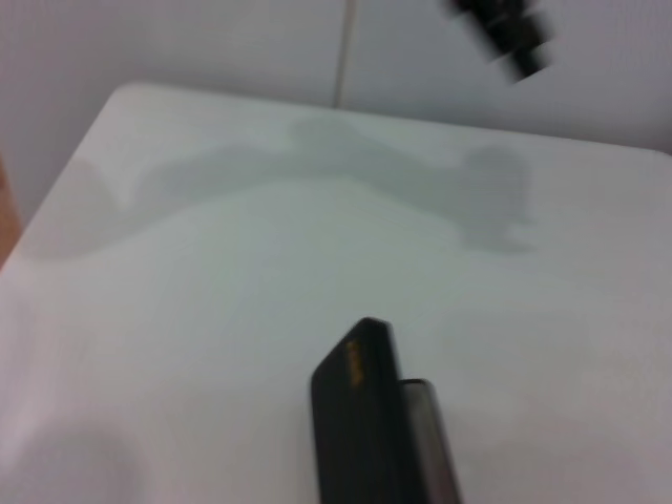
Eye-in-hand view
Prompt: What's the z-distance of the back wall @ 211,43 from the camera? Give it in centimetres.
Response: approx. 63.9 centimetres

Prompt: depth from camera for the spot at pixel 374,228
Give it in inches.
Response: approx. 22.3 inches

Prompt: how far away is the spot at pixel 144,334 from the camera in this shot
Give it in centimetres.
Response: approx. 44.5 centimetres

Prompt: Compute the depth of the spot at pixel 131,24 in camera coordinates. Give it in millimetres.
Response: approx. 624 millimetres

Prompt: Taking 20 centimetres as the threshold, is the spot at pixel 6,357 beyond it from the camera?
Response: yes

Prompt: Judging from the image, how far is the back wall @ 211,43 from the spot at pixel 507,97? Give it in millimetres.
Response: approx. 310 millimetres

